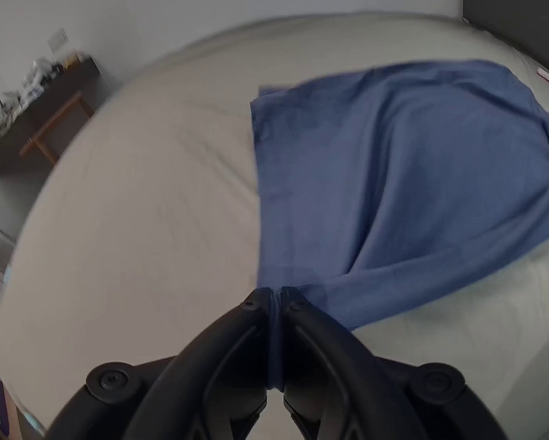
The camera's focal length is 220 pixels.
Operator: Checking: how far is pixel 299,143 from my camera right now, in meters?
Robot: 0.258
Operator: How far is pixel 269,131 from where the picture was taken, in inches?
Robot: 10.9
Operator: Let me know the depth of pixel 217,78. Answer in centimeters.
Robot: 48.3
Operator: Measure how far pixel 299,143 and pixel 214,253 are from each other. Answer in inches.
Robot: 6.3
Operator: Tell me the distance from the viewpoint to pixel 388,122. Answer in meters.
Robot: 0.226
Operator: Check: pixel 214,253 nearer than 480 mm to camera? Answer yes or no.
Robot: Yes.
